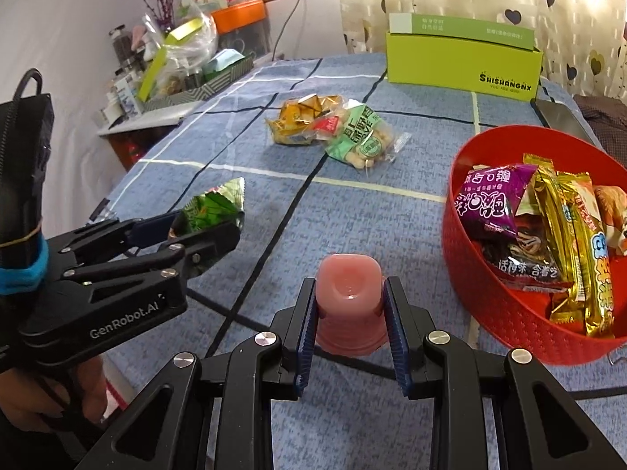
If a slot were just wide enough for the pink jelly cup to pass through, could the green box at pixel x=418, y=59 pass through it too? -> no
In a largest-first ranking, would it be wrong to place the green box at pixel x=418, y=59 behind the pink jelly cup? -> yes
